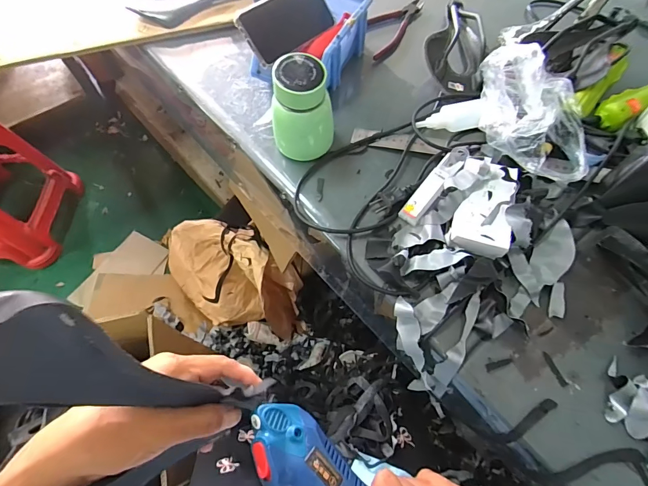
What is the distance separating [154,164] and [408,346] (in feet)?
4.876

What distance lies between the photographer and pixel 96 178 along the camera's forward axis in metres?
1.566

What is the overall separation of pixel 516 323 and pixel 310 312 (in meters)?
0.702

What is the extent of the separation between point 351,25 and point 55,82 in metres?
1.577

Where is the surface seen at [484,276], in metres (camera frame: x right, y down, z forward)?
(0.184, 0.038, 0.427)

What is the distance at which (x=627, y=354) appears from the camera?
41.0 cm

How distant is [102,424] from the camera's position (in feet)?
0.712

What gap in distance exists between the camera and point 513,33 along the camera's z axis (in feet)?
1.984

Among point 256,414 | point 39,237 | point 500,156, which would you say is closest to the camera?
point 256,414

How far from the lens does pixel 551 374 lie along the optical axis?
406 mm

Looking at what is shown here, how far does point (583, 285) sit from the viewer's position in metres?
0.447

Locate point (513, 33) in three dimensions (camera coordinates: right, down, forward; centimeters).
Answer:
(30.8, -34.0, 60.7)

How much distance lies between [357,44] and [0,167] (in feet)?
5.776

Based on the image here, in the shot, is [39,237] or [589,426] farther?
[39,237]

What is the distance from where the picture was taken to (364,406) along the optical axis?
1.833 ft

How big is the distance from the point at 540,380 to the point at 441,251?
0.173m

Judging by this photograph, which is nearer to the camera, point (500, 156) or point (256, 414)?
point (256, 414)

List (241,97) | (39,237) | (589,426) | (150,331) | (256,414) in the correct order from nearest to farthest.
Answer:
1. (256,414)
2. (589,426)
3. (241,97)
4. (150,331)
5. (39,237)

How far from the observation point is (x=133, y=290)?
1.325 meters

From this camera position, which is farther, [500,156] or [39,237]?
[39,237]

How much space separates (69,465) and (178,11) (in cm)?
69.6

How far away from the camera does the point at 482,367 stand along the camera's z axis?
407 mm

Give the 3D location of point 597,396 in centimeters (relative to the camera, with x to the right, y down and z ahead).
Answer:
(29.0, 16.3, 39.5)
